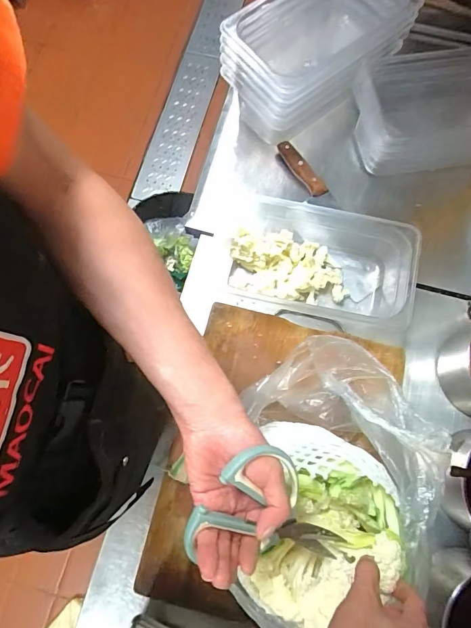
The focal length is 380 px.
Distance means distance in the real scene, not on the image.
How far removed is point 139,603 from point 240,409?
0.439 m

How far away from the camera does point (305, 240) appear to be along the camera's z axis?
0.698m

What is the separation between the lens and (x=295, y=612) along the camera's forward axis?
39.6 centimetres

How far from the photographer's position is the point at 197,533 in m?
0.308

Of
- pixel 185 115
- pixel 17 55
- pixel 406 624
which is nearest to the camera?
pixel 17 55

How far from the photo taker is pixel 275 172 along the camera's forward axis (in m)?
0.766

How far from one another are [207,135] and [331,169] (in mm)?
1164

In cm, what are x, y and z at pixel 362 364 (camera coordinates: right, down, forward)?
(15.7, 6.2, 47.4)

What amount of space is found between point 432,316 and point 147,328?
2.013 feet

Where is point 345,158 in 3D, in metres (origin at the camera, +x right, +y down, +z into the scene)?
(0.222, -0.315, 0.775)

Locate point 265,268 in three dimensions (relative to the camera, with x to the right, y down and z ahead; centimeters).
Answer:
(5.3, -8.1, 68.1)

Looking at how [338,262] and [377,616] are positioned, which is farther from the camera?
[338,262]

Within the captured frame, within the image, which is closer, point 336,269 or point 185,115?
point 336,269

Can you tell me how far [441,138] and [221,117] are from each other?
43.8 centimetres

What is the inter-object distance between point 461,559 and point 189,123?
1.862 m

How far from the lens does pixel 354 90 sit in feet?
2.286

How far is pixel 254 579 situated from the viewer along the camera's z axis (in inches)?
15.86

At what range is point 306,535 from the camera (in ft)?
1.225

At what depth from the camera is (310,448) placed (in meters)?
0.439

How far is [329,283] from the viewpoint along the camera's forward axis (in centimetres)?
67.0

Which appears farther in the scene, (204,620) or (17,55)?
(204,620)

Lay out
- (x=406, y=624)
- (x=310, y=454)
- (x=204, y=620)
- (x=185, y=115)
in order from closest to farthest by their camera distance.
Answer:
(x=406, y=624) < (x=310, y=454) < (x=204, y=620) < (x=185, y=115)

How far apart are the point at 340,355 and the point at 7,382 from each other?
367mm
